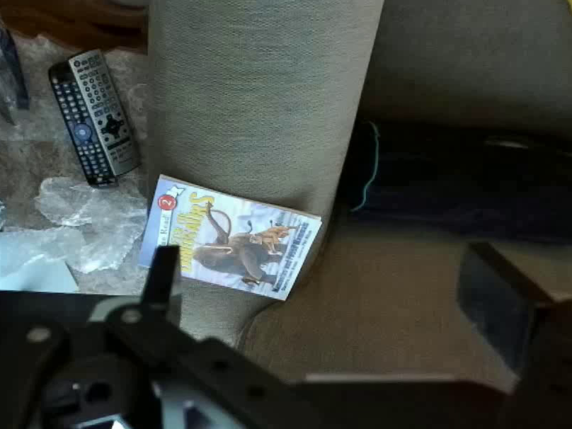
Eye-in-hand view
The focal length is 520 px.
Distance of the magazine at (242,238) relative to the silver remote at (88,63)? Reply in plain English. Looks like 33.3 centimeters.
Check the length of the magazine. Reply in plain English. Roughly 23.6 centimeters at its longest.
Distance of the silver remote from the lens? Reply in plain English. I'd estimate 73.9 centimeters.
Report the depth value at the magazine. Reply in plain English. About 74.7 centimeters from the camera.
